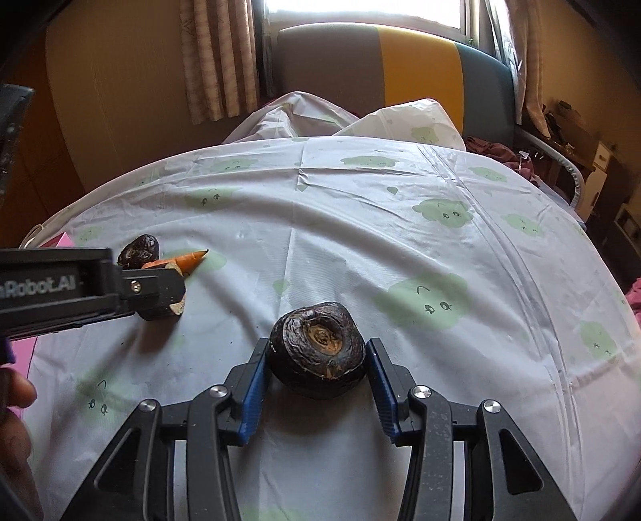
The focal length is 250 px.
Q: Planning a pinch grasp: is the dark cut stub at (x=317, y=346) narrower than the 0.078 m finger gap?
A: Yes.
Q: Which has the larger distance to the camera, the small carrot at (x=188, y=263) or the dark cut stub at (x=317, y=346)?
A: small carrot
